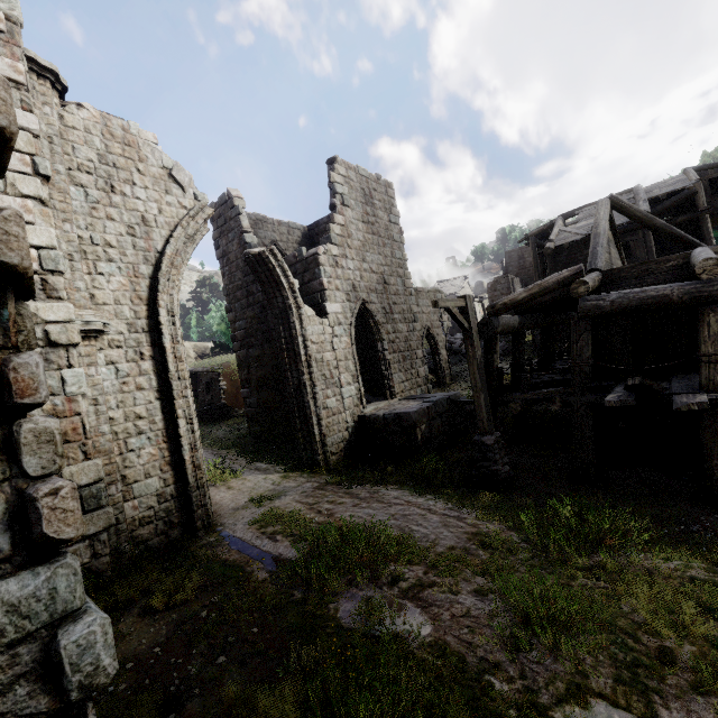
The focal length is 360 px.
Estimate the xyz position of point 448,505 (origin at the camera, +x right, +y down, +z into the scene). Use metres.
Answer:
(1.96, 3.22, 7.89)

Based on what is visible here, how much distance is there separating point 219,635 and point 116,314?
6.09 metres

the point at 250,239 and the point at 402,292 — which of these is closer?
the point at 250,239

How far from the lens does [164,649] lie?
4.94 metres

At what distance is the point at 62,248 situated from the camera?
21.6 feet

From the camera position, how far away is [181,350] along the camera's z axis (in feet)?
26.8

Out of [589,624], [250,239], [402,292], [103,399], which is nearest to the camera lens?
[589,624]

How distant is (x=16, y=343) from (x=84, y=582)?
5.48m

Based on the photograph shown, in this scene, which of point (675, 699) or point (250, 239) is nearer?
point (675, 699)

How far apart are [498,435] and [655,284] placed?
18.4 ft

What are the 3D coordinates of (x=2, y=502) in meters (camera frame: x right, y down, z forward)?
(-2.15, 0.86, 2.17)

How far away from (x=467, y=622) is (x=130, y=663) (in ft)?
14.7

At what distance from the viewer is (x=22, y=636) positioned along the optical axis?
1.97 metres

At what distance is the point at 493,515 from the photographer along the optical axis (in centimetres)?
716

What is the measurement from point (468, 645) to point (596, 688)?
1310 mm

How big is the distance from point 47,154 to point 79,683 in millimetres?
8405

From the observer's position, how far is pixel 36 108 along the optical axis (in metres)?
6.60

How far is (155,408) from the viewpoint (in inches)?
300

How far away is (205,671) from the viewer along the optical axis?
4.35 metres

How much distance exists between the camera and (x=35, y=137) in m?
6.38

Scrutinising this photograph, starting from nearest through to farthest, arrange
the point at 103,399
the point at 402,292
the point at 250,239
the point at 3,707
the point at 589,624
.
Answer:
the point at 3,707 < the point at 589,624 < the point at 103,399 < the point at 250,239 < the point at 402,292

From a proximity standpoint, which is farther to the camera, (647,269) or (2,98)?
(647,269)

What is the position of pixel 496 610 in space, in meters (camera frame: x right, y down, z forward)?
(1.87, 3.43, 4.89)
